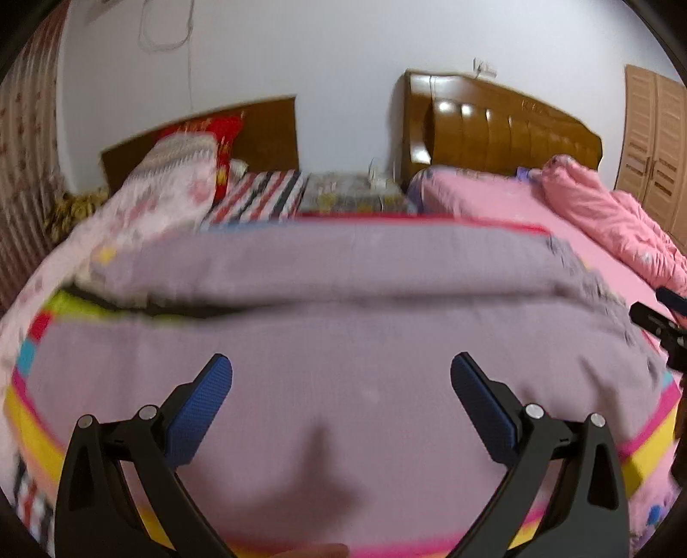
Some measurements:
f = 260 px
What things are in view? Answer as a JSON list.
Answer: ["mauve cloth with colorful edges", "wooden headboards", "pink bedding", "striped fabric", "red patterned fabric", "curtain", "louvered wooden doors", "hanging cable", "black gripper fingers with blue pads"]
From where the camera is, is the point at x=343, y=343 the more distant one compared to the spot at x=168, y=244? Yes or no?
Answer: No
How far is the point at x=171, y=180 from me, looking through this camera?
Answer: 934 mm
Depth of the spot at x=303, y=459 from the viewer?
Answer: 157 mm
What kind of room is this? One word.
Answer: Bedroom
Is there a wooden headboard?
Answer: Yes, there is.
